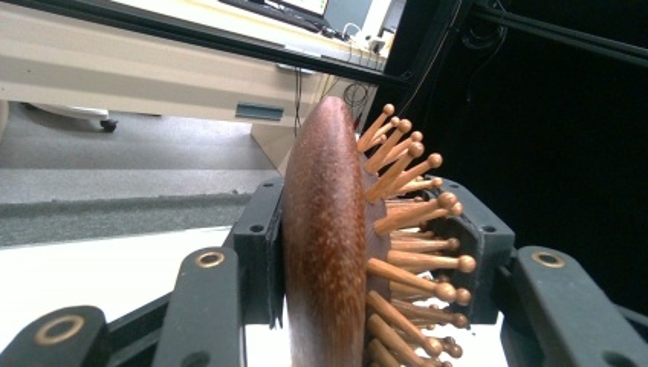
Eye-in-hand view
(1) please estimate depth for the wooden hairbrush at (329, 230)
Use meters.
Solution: 0.073 m
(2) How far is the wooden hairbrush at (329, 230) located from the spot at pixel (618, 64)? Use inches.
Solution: 47.6 in
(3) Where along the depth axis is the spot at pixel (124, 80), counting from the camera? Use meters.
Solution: 1.109 m
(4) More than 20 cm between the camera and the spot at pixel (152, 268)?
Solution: yes
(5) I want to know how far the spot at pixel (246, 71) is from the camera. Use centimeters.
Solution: 127.3 cm
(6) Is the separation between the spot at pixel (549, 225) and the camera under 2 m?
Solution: yes
